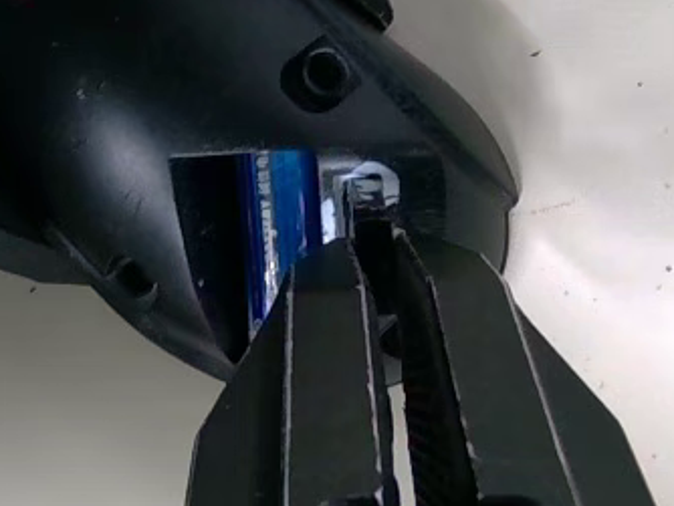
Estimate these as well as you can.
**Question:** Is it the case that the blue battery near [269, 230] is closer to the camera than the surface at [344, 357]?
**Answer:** no

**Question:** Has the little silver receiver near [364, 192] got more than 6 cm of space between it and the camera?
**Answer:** yes

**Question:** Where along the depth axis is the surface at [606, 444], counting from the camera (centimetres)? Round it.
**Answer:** It's roughly 7 cm from the lens.

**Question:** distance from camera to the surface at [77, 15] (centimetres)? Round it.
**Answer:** Estimated at 10 cm.

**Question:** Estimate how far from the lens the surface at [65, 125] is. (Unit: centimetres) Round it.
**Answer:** The camera is 11 cm from the surface at [65, 125].

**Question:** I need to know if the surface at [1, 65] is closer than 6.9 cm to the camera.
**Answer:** no

